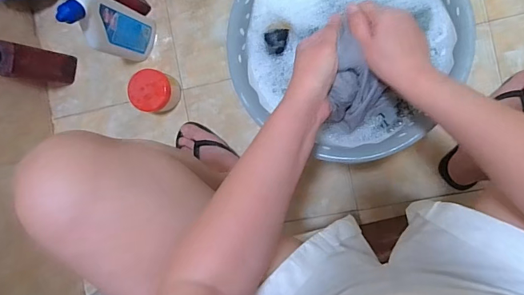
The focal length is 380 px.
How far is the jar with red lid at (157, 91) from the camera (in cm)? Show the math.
Edges: (126, 91), (181, 91)
Real size ≈ 9.5 cm
Size in the image = 181 − 126 = 55 px
Distance from the camera = focal length × real size / size in the image = 380 × 9.5 / 55 = 65.6 cm
